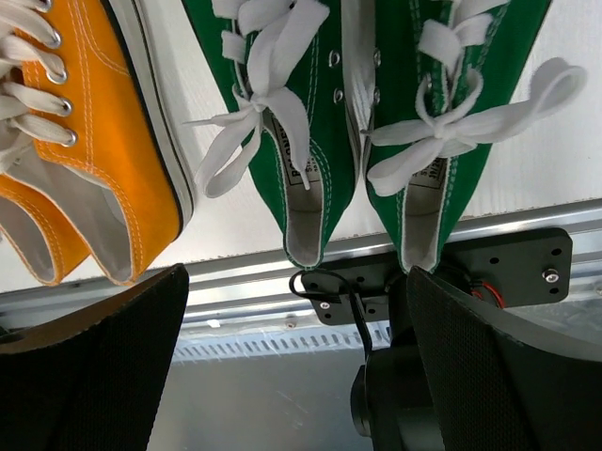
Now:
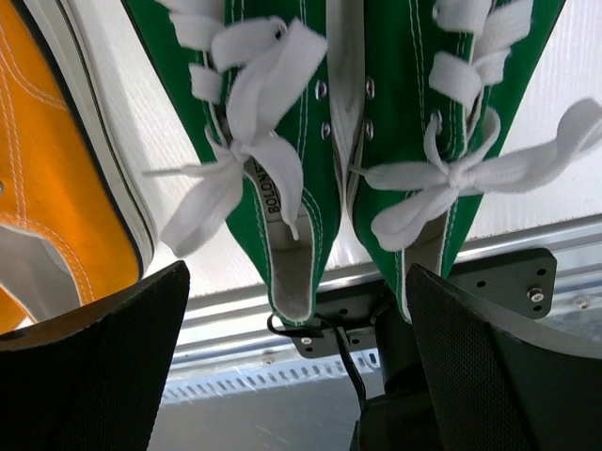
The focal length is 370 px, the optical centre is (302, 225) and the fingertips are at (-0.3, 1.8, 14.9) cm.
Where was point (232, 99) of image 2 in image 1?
[250, 57]
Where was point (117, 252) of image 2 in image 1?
[161, 202]
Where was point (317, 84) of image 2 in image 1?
[330, 53]
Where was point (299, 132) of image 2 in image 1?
[309, 90]
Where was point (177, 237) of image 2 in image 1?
[206, 177]
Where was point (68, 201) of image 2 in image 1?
[125, 154]
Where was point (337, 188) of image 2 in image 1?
[351, 152]
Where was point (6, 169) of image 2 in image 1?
[80, 123]
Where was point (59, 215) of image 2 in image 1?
[118, 165]
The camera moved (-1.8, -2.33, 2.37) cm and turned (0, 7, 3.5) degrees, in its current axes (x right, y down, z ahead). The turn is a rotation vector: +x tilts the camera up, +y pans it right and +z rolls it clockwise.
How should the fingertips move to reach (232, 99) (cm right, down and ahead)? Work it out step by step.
Same point in image 1: (250, 57)
Lens distortion: small
With the camera's turn undone = (250, 57) rotated by (0, -7, -3.5) degrees = (192, 57)
Parallax in y = 57 - 99 = -42 px
Pixels from centre = 57 - 225 = -168 px
Depth = (focal length * move down - pixels from centre * move ahead) / parallax = (370 * (-2.33) - (-168) * 2.37) / (-42) = (-862.1 - (-398.16)) / (-42) = -463.94 / (-42) = 11.0 cm
Right of the camera = (x - centre x) * depth / focal length = (232 - 302) * 11.0 / 370 = -2.1 cm
Down from the camera = (y - centre y) * depth / focal length = (99 - 225) * 11.0 / 370 = -3.7 cm
From the fingertips = (right, down, depth) - fingertips = (-2.1, -3.7, 11.0) - (-0.3, 1.8, 14.9) = (-1.8, -5.5, -3.9) cm
Between the fingers? no
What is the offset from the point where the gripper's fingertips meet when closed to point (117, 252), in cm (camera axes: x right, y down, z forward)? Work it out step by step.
Same point in image 1: (161, 202)
Lens distortion: small
With the camera's turn undone = (161, 202) rotated by (0, -7, -3.5) degrees = (105, 211)
Parallax in y = 211 - 252 = -41 px
Pixels from centre = 211 - 225 = -14 px
Depth = (focal length * move down - pixels from centre * move ahead) / parallax = (370 * (-2.33) - (-14) * 2.37) / (-41) = (-862.1 - (-33.18)) / (-41) = -828.92 / (-41) = 20.2 cm
Right of the camera = (x - centre x) * depth / focal length = (117 - 302) * 20.2 / 370 = -10.1 cm
Down from the camera = (y - centre y) * depth / focal length = (252 - 225) * 20.2 / 370 = 1.5 cm
From the fingertips = (right, down, depth) - fingertips = (-10.1, 1.5, 20.2) - (-0.3, 1.8, 14.9) = (-9.8, -0.3, 5.3) cm
Between the fingers? no
